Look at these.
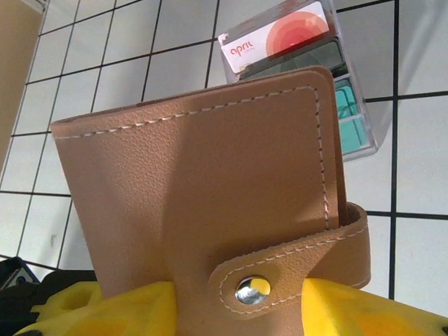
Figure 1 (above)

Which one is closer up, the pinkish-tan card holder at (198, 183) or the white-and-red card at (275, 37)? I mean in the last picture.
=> The pinkish-tan card holder, by the look of it.
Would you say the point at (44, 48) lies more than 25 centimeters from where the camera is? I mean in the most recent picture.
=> Yes
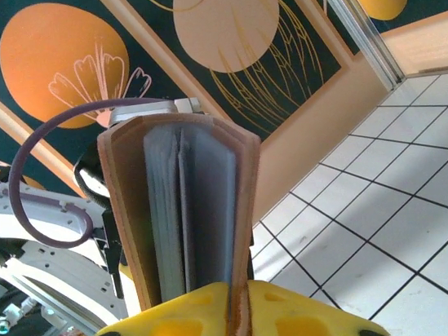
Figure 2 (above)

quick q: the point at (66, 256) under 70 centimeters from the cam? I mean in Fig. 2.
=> Yes
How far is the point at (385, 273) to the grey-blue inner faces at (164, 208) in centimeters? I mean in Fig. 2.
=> 40.9 centimeters
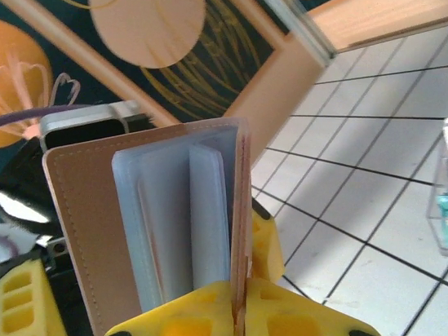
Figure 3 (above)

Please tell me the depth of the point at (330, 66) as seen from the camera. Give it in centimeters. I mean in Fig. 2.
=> Roughly 83.3 centimeters.
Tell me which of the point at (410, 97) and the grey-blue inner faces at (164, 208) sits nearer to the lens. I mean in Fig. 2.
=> The grey-blue inner faces at (164, 208) is nearer.
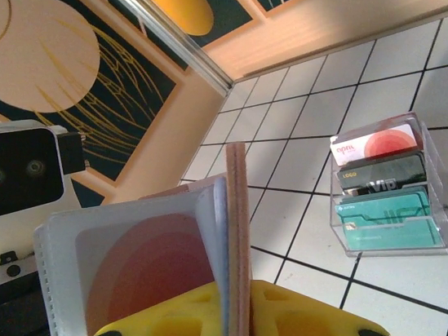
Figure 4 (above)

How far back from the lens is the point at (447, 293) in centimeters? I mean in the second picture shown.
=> It's roughly 34.2 centimeters from the lens.
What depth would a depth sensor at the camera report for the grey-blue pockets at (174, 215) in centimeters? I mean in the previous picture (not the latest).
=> 10.8 centimeters, roughly.
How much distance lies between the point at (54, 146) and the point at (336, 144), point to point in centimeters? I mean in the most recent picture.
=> roughly 29.4 centimeters
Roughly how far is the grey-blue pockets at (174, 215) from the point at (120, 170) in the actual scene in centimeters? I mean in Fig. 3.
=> ~2.3 centimeters
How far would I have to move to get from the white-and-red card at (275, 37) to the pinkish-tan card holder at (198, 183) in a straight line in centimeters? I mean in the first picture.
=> 22.3 centimeters or so.
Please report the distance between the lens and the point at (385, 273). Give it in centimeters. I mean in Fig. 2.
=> Close to 41.6 centimeters.
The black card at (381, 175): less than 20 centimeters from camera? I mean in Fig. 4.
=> No
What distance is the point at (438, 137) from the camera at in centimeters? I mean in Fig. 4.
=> Depth: 36.4 centimeters.
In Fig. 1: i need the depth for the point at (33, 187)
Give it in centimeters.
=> Estimated at 50.2 centimeters.
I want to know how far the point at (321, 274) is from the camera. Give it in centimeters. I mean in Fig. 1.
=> 8.3 centimeters.
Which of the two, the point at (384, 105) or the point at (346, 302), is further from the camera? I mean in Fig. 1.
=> The point at (384, 105) is more distant.
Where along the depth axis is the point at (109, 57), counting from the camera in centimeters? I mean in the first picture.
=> It's 49.1 centimeters away.
